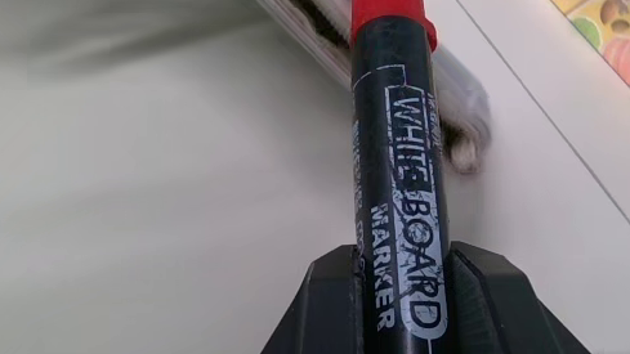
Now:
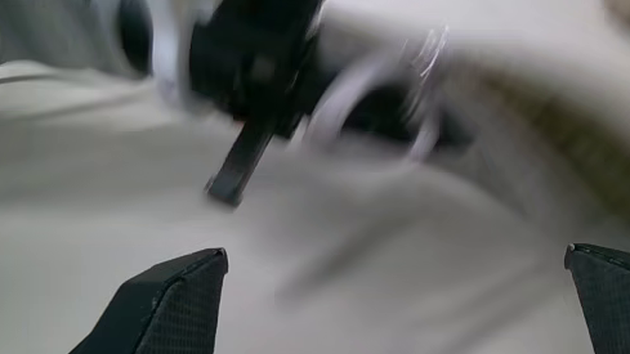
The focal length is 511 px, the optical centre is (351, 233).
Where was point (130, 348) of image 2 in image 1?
on the gripper
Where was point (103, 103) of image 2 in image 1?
out of view
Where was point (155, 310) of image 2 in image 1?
on the gripper
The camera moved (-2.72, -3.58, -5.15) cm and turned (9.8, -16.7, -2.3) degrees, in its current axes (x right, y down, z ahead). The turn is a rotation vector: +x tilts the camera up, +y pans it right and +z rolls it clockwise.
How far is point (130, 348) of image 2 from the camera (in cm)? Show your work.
In image 1: it moves with the camera, so can't triangulate
Depth by eye ≈ 6.2 cm
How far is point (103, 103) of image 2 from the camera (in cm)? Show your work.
In image 1: out of view, so can't triangulate
Depth by eye ≈ 26.5 cm
